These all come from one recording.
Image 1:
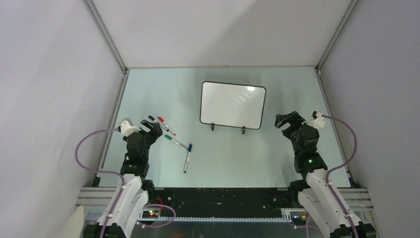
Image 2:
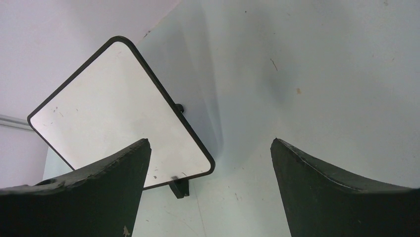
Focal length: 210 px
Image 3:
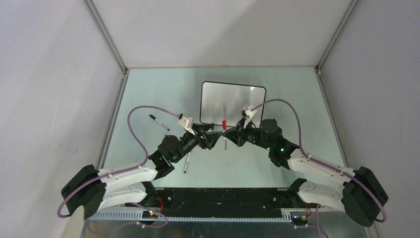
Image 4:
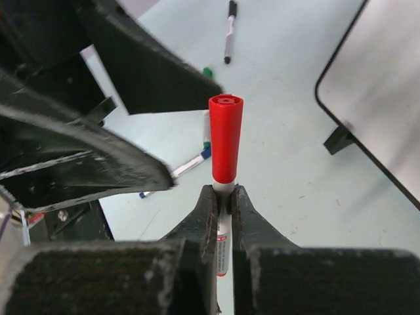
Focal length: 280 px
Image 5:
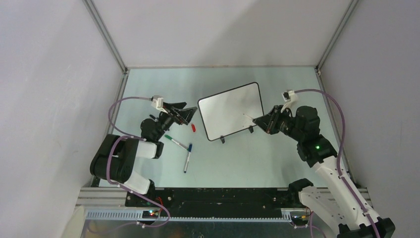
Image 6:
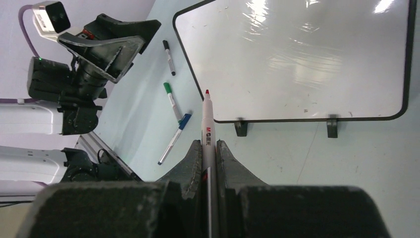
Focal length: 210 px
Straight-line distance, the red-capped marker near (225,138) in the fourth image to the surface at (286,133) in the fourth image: twenty-five centimetres.
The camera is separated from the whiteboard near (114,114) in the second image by thirty centimetres.
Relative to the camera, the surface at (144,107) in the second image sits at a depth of twenty-seven centimetres.
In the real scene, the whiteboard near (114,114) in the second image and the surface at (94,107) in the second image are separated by three centimetres, point to point.
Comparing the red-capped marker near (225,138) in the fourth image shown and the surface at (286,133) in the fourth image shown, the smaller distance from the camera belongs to the red-capped marker near (225,138) in the fourth image shown.
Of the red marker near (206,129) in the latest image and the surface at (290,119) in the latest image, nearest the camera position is the red marker near (206,129) in the latest image.
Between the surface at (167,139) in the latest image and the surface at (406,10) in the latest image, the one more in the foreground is the surface at (406,10) in the latest image.
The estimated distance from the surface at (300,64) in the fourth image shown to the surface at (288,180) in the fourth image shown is seventeen centimetres.
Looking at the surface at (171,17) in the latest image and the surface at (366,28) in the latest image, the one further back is the surface at (171,17) in the latest image.
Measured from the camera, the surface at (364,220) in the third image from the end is twenty-seven centimetres away.
